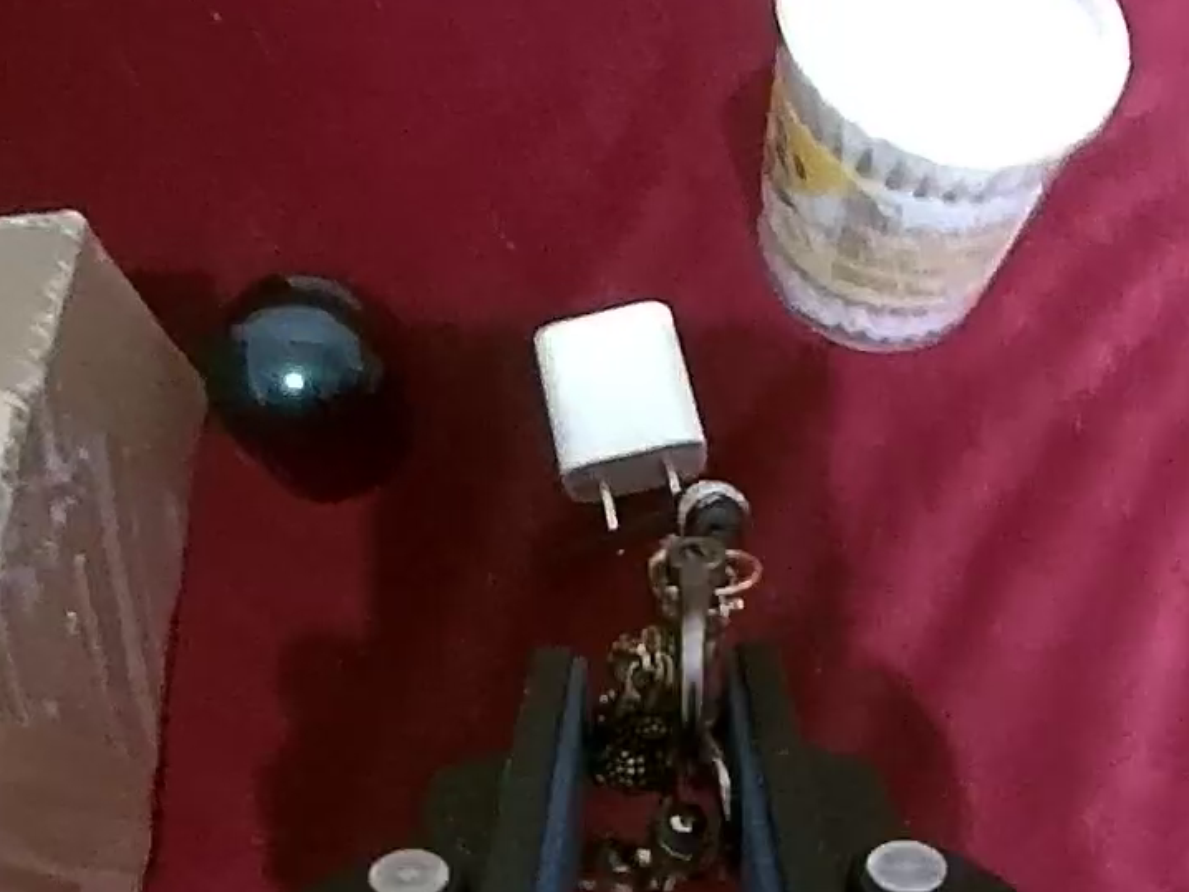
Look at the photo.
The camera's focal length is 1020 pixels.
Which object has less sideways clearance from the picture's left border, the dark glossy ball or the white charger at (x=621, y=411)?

the dark glossy ball

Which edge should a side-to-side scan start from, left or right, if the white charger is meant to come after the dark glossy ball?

left

